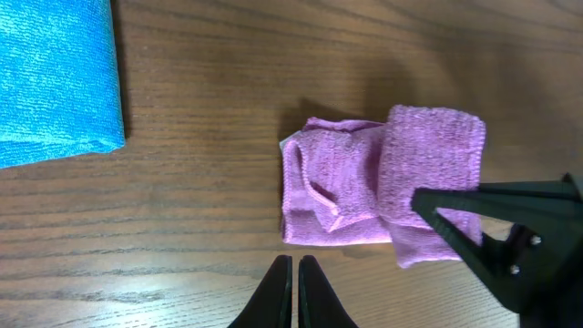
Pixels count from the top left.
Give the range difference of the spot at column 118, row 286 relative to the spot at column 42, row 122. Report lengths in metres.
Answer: 0.036 m
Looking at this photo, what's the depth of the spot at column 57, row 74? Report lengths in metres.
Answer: 0.174 m
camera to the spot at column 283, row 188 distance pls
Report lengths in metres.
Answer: 0.236 m
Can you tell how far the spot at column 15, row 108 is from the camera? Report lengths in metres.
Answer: 0.165 m
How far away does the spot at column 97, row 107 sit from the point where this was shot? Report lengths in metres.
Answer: 0.183 m
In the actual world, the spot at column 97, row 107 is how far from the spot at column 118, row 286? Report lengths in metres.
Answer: 0.123 m
